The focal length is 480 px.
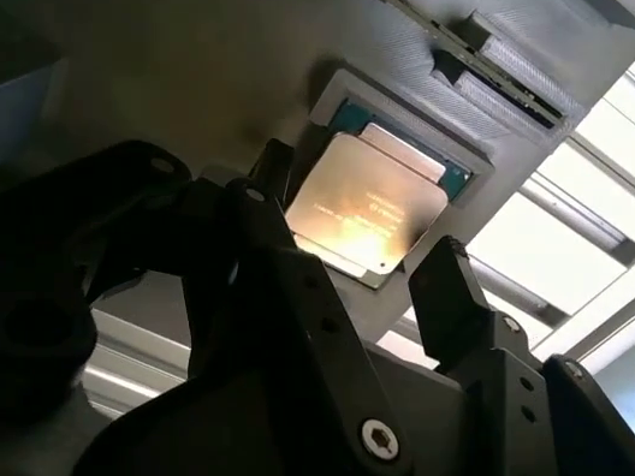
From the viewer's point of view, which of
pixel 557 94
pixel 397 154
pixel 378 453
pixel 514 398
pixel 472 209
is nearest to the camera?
pixel 378 453

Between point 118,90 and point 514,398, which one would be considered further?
point 118,90

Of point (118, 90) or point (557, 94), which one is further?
point (118, 90)

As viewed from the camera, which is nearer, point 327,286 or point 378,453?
point 378,453

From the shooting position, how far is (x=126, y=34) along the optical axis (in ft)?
0.45

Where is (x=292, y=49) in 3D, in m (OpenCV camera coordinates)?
(-0.007, -0.055, 0.138)

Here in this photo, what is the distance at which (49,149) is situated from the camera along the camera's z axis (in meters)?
0.16

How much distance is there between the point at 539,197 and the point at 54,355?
0.16 meters

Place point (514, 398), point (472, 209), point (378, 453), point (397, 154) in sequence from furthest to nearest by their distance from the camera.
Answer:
point (472, 209) → point (397, 154) → point (514, 398) → point (378, 453)

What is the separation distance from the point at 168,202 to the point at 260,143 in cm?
5.9

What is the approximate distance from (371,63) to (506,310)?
0.12 m

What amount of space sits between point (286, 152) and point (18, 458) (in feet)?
0.34

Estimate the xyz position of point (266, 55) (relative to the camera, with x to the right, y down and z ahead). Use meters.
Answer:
(-0.015, -0.053, 0.139)

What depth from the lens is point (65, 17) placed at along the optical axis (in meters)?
0.14

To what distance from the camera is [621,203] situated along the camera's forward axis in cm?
16.9

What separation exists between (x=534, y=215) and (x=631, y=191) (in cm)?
3.5

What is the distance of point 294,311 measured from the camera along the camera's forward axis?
7.8 centimetres

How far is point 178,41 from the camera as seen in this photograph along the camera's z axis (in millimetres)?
138

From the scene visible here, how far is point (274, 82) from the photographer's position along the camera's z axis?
144 mm

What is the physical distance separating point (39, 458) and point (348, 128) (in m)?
0.11

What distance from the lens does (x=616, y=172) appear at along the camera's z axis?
0.16 metres

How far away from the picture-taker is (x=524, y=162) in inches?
6.04

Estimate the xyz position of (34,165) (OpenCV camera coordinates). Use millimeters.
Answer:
(-94, -24, 161)
